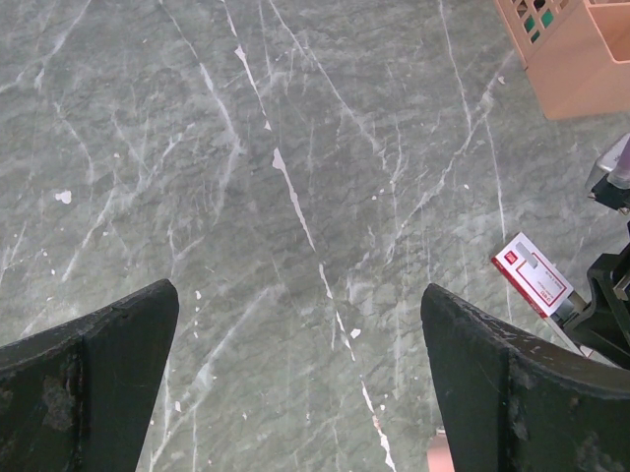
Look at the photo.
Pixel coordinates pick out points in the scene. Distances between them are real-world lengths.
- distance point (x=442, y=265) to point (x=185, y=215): 8.8 inches
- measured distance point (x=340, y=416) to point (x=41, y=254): 10.3 inches
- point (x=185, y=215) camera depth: 13.9 inches
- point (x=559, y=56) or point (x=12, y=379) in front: point (x=12, y=379)
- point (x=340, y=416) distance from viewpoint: 12.7 inches
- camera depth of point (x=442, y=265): 14.7 inches
